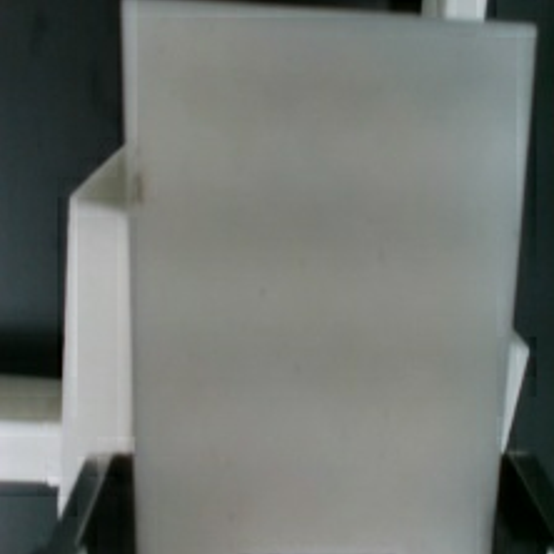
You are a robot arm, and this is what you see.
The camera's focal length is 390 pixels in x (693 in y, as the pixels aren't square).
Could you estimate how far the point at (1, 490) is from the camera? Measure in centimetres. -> 25 centimetres.
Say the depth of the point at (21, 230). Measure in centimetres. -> 23 centimetres.
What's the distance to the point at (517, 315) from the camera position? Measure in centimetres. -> 26 centimetres.
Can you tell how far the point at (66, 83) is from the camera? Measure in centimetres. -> 21 centimetres.
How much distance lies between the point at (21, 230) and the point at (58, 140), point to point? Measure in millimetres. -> 38 millimetres.
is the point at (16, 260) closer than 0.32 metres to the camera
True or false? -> True.
